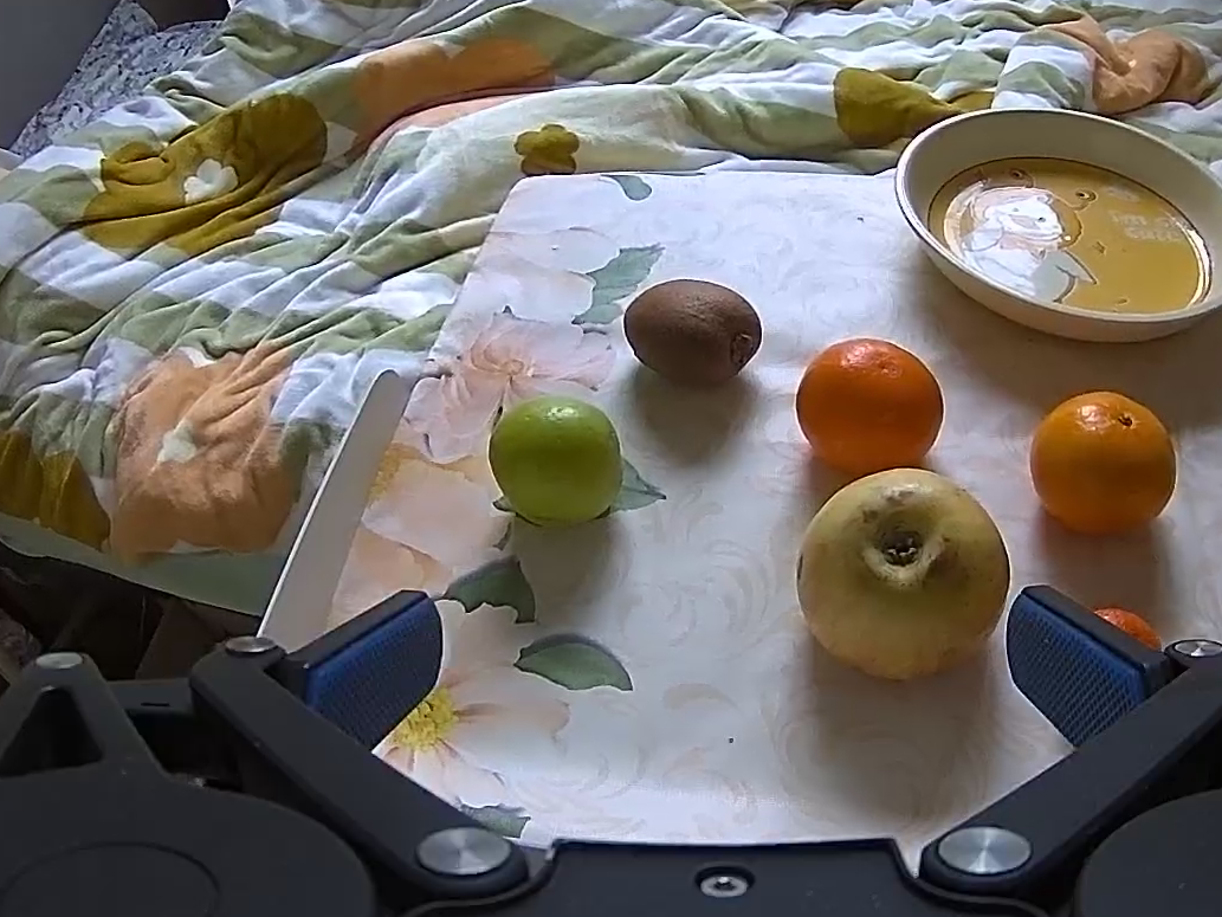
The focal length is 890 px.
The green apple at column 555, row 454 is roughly 5.0 centimeters across.
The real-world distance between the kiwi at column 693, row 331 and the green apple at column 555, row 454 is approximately 8.5 centimeters.
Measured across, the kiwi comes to 5.6 centimeters.
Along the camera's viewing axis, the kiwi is 37.1 centimeters out.
